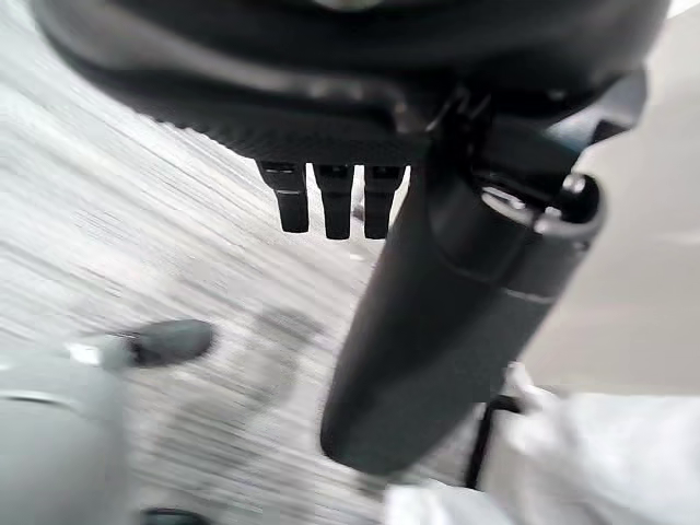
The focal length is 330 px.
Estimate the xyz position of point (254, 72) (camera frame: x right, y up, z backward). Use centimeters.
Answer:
(-1.6, 2.9, -4.8)

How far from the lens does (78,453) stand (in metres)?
0.190

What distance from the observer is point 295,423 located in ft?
2.103

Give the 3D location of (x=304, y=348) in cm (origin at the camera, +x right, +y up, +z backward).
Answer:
(-12.1, -14.4, -65.3)

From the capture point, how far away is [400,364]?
84 millimetres

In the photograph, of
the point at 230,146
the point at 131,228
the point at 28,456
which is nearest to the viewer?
the point at 230,146

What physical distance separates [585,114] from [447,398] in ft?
0.234

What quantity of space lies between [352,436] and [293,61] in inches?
4.28

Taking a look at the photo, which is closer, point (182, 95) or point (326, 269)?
point (182, 95)

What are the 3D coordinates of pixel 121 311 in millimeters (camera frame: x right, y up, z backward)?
(-389, -57, -529)

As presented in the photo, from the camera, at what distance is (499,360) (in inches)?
3.10

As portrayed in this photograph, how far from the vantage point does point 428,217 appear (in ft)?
0.202

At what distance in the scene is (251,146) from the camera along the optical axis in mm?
66

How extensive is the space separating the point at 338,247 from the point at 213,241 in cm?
23.8

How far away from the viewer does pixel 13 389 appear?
200 mm

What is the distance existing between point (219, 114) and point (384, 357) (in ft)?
0.207

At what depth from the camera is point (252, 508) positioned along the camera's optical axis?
59.9 cm

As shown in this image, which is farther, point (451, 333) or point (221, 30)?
point (451, 333)

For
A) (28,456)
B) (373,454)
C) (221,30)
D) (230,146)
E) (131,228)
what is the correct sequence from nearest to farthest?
1. (221,30)
2. (230,146)
3. (373,454)
4. (28,456)
5. (131,228)

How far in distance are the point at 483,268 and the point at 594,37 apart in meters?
0.035

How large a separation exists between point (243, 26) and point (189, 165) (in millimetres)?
631

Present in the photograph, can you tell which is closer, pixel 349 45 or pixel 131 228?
pixel 349 45

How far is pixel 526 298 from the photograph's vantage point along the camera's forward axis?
64 millimetres
